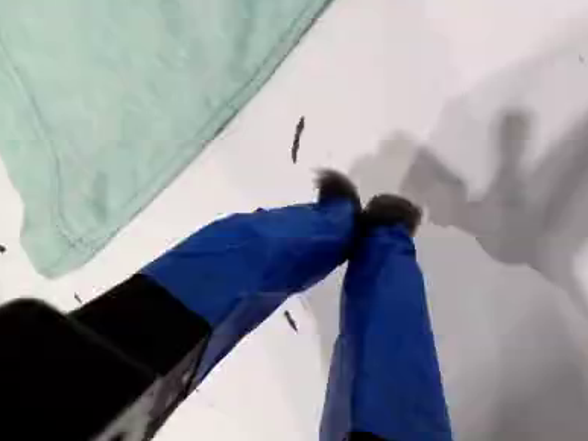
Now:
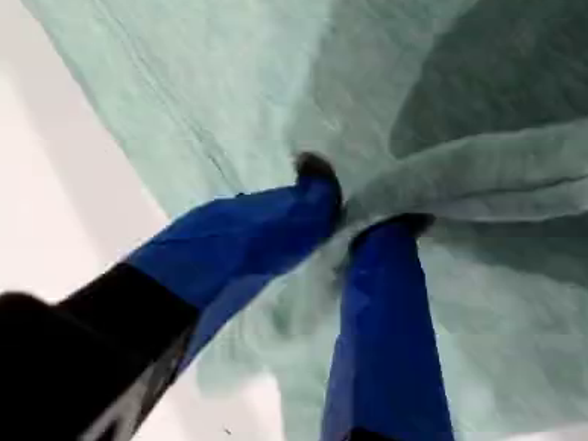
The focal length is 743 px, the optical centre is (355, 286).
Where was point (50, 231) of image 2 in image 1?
out of view
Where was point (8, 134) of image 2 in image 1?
out of view
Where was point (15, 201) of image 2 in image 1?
out of view
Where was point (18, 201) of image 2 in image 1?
out of view
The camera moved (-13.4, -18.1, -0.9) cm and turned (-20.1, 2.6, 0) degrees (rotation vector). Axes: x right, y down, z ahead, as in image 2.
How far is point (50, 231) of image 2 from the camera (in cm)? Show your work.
In image 1: out of view, so can't triangulate
Depth ~ 27.6 cm
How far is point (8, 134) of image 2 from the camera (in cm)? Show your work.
In image 1: out of view, so can't triangulate
Depth ~ 26.1 cm
